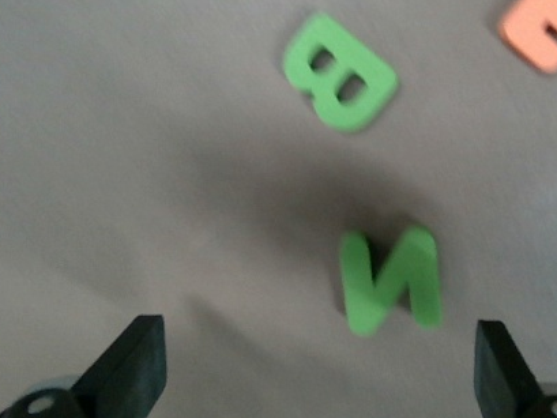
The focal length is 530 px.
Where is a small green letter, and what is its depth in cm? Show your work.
Pixel: (320, 36)
Opposite edges: (292, 40), (378, 112)
Span in pixels = √((378 - 292)² + (112 - 40)²) = 112 px
True span ≈ 3.3 cm
Distance = focal length × true span / span in pixels = 530 × 3.3 / 112 = 15.6 cm
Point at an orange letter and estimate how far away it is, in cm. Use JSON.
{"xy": [548, 8], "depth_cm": 15.4}
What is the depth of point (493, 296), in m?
0.17
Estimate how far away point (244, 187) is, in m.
0.17
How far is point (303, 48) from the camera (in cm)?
15.4
